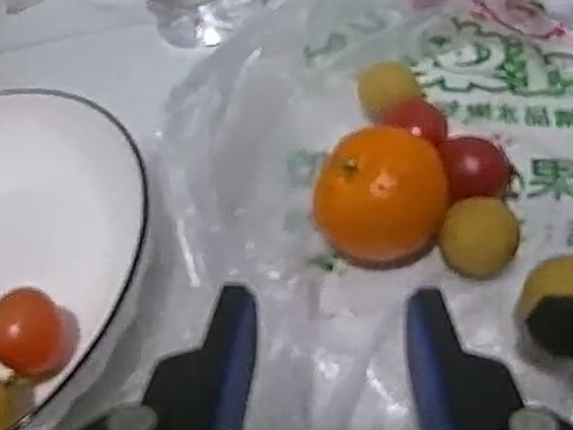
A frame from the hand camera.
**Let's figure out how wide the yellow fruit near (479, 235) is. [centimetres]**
2.6 cm

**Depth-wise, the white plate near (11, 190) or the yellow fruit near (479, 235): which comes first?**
the yellow fruit

